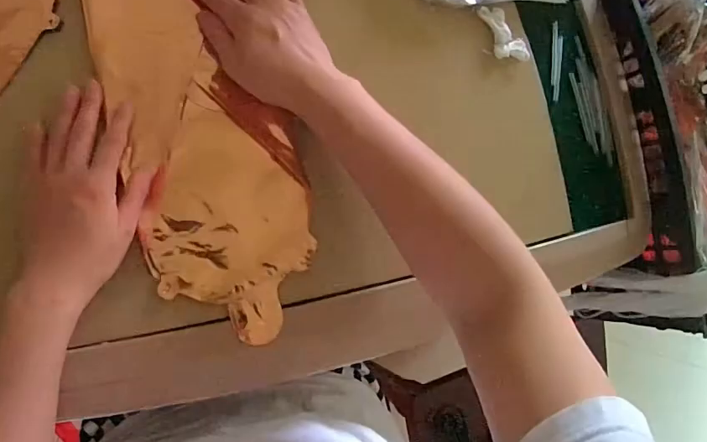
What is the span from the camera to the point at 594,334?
916 millimetres

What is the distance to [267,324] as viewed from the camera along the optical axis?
0.379 m

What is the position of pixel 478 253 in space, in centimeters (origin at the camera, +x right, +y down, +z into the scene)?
(8.0, 2.0, 32.0)

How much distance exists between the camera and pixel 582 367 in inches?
11.20

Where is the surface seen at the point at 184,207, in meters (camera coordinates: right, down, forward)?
(-0.124, -0.010, 0.367)

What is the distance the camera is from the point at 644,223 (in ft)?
1.778

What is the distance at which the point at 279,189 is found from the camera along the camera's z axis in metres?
0.389

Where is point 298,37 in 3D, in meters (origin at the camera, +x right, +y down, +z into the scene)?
(-0.037, -0.138, 0.369)

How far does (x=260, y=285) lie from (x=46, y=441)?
0.197 m

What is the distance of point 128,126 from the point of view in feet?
1.151

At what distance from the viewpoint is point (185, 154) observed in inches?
14.55

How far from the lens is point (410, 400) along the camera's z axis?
87.9 cm

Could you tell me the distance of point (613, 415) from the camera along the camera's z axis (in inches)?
9.82
